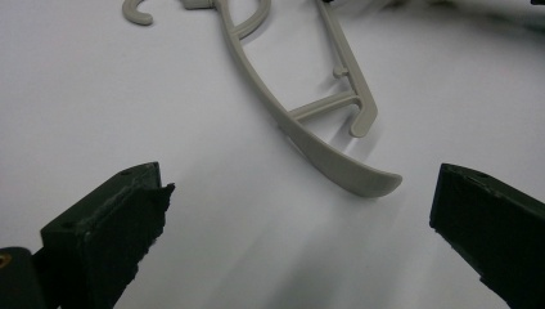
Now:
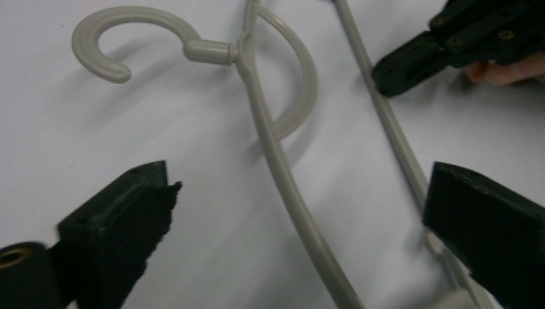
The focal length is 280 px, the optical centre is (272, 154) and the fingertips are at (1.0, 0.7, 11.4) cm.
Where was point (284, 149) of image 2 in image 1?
[247, 50]
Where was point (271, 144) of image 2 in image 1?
[237, 45]
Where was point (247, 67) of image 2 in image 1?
[219, 2]
